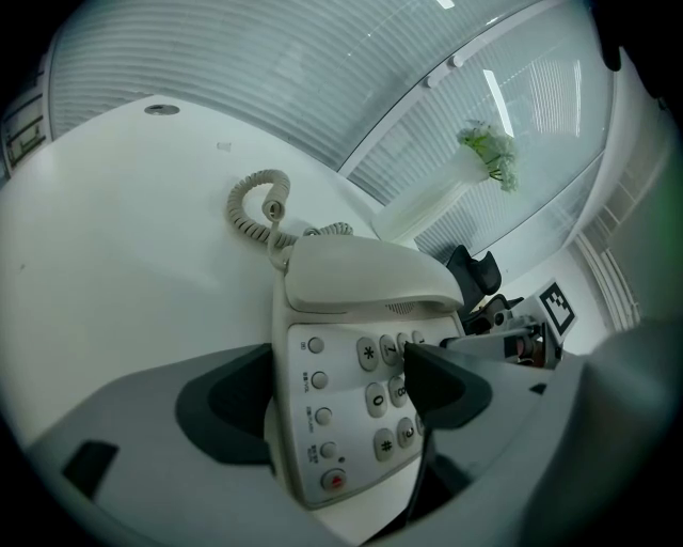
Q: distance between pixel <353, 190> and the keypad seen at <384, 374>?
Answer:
around 0.375 m
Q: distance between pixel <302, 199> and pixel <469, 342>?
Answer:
around 0.260 m
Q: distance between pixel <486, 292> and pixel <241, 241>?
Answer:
around 1.201 m
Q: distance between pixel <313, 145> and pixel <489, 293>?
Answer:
around 1.179 m
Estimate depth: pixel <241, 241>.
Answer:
around 0.126 m
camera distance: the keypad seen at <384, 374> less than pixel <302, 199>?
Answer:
yes
